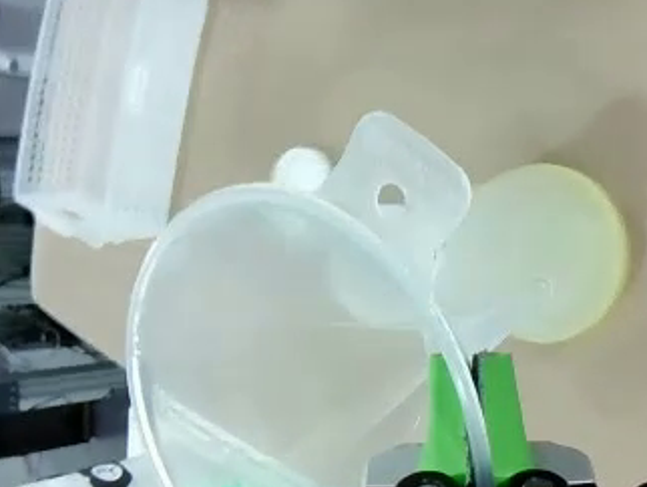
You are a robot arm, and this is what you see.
Q: Which of the two, pixel (119,13) or pixel (553,151), is further from the camera?
A: pixel (119,13)
Q: How far off is pixel (93,99) from pixel (553,151)?
A: 0.539 metres
Q: Depth estimate for pixel (75,176), please.
A: 0.787 metres
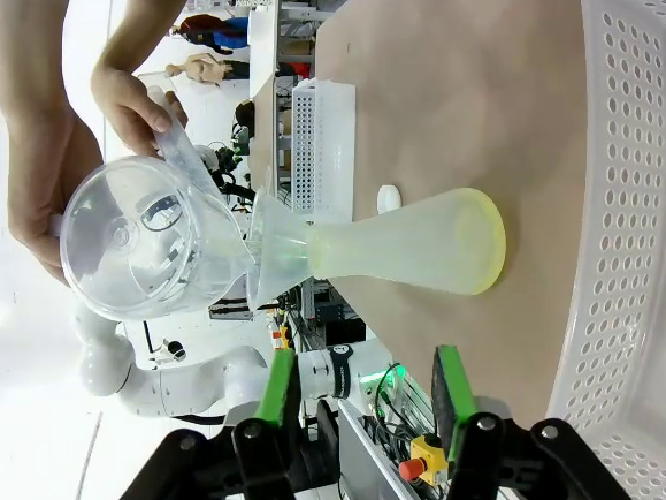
Q: Which of the two, pixel (510,72) or pixel (108,436), is further from the camera?
A: pixel (108,436)
Q: How far off is pixel (597,353) from pixel (563,304)?
A: 0.094 metres
Q: Depth estimate for pixel (282,110), please.
A: 2.124 metres
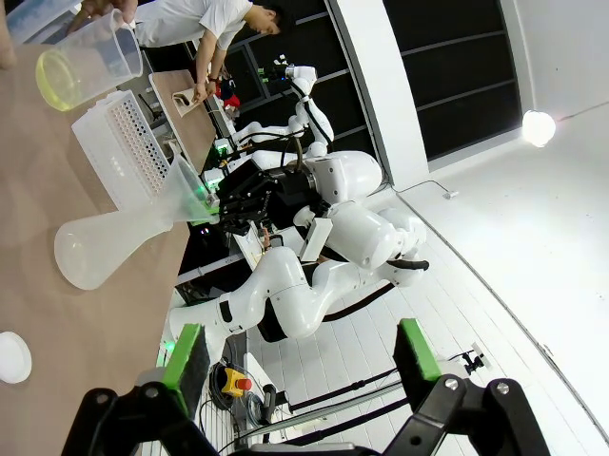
Q: Which of the two, pixel (579,340) or pixel (216,409), is further from the camera?
A: pixel (579,340)
Q: How far off is pixel (468,75) from pixel (579,340)?
A: 4.212 metres
Q: Depth estimate for pixel (146,106), please.
A: 3.383 metres
